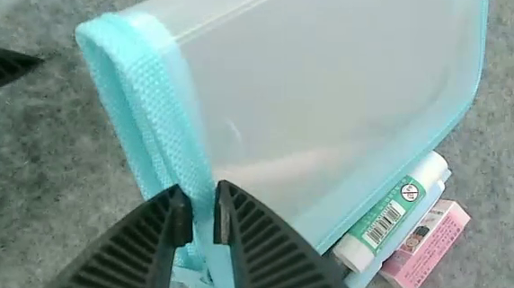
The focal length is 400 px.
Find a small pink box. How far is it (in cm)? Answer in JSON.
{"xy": [429, 244], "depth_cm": 23.2}
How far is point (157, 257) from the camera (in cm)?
9.5
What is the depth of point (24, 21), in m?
0.202
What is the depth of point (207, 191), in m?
0.127
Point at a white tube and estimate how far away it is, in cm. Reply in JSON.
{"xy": [389, 215], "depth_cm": 22.8}
